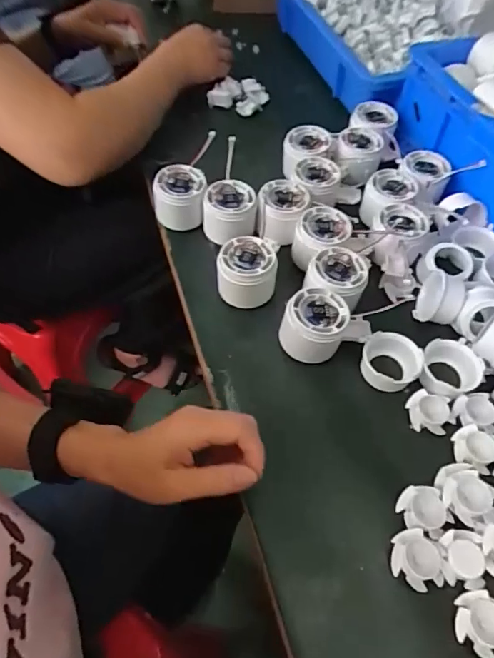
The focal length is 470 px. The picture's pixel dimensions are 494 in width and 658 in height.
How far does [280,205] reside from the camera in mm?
516

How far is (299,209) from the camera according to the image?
507 millimetres

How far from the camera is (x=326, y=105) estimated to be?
721 millimetres

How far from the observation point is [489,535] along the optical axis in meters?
0.361

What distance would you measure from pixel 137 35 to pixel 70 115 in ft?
0.839

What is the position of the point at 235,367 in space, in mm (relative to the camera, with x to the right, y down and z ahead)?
(-12, 40, 500)

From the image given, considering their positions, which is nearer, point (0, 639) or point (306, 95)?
point (0, 639)

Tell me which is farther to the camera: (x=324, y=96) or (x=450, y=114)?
(x=324, y=96)

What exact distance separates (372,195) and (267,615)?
2.710 feet

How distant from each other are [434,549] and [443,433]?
10.2 cm

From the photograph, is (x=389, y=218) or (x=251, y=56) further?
(x=251, y=56)

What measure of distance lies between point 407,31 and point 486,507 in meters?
0.638

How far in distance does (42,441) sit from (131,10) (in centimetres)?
61.2

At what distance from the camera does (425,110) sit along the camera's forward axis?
579 millimetres

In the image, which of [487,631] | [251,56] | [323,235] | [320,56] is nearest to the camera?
[487,631]

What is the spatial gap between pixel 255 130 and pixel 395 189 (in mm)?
259

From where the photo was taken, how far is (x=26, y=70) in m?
0.490

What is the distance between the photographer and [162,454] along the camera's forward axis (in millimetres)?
343

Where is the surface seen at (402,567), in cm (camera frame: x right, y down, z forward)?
(11.6, 17.7, 35.2)

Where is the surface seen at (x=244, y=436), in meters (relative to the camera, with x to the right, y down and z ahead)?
(-0.002, 0.078, 0.345)

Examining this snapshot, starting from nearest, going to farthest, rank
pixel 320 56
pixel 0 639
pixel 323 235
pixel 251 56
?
pixel 0 639 → pixel 323 235 → pixel 320 56 → pixel 251 56

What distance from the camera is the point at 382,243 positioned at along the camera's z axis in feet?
1.635

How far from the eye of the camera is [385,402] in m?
0.450
